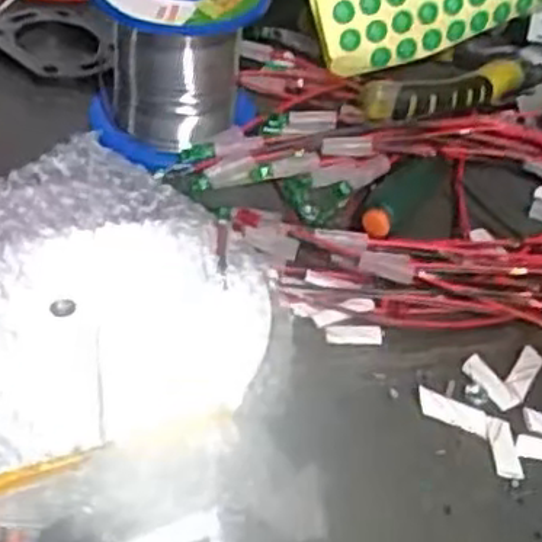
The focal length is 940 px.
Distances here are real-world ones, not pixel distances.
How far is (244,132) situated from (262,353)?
0.129m

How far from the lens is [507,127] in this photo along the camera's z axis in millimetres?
378

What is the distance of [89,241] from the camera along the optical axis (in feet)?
0.944

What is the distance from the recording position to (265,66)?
1.350 ft

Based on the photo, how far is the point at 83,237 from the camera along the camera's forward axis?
0.288 metres

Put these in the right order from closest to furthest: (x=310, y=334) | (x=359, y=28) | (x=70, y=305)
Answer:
(x=70, y=305)
(x=310, y=334)
(x=359, y=28)

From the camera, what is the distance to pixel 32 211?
0.294m

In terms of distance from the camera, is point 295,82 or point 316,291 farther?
point 295,82

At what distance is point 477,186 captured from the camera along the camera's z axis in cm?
36.4

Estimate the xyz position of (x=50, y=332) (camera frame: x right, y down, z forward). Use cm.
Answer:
(-6.1, 1.7, 26.1)

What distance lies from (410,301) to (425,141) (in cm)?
8.0

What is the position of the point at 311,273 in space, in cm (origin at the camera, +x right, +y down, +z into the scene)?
(1.4, 0.1, 31.7)

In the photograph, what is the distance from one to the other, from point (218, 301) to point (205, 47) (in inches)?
4.34

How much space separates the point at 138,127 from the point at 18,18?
11.0 centimetres

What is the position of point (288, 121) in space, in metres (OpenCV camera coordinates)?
(0.007, -0.059, 0.367)

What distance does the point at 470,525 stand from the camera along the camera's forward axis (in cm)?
25.9

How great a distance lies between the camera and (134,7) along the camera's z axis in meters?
0.324

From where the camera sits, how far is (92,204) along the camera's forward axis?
295 mm

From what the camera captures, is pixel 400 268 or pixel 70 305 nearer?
pixel 70 305

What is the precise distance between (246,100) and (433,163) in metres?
0.083

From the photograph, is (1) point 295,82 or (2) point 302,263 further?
(1) point 295,82

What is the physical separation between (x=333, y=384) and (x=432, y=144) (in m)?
0.121

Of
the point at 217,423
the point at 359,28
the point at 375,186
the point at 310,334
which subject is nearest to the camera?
the point at 217,423
